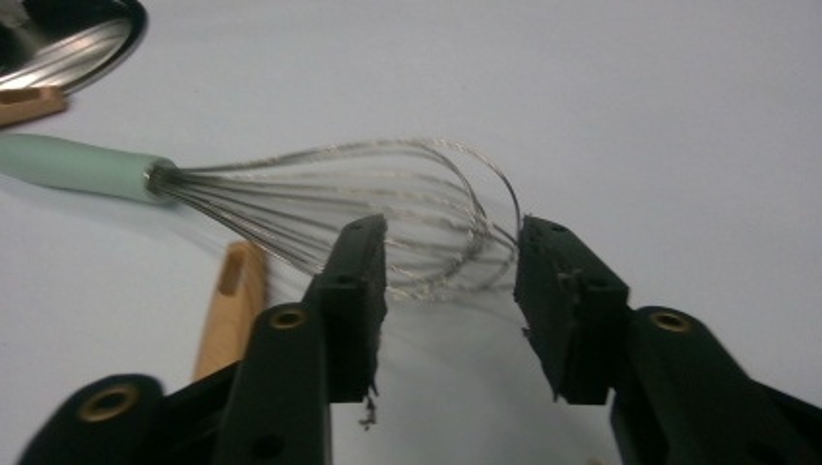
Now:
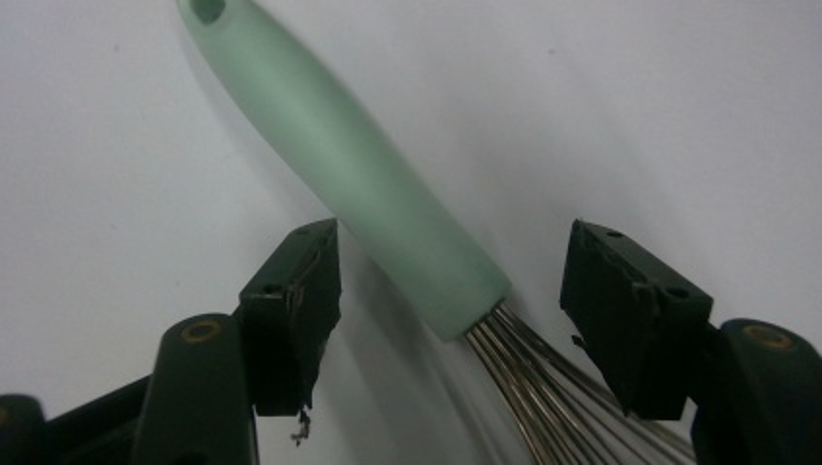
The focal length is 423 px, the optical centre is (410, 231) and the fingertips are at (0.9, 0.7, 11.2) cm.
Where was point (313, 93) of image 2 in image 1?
[58, 149]
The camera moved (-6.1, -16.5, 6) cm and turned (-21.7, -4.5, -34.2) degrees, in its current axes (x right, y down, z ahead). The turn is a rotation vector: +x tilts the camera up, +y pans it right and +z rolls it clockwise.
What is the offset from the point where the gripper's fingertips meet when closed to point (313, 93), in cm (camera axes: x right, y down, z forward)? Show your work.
In image 1: (58, 149)
Lens distortion: small
With the camera's turn undone = (58, 149) rotated by (21.7, 4.5, 34.2) degrees = (203, -250)
Parallax in y = -250 - 93 = -343 px
Pixels from centre = -250 - 231 = -481 px
Depth = (focal length * move down - pixels from centre * move ahead) / parallax = (423 * (-16.5) - (-481) * 6) / (-343) = (-6979.5 - (-2886)) / (-343) = -4093.5 / (-343) = 11.9 cm
Right of the camera = (x - centre x) * depth / focal length = (313 - 410) * 11.9 / 423 = -2.7 cm
Down from the camera = (y - centre y) * depth / focal length = (93 - 231) * 11.9 / 423 = -3.9 cm
Offset = (right, down, depth) - fingertips = (-2.7, -3.9, 11.9) - (0.9, 0.7, 11.2) = (-3.6, -4.6, 0.7) cm
Would the fingertips close on that exact spot? no
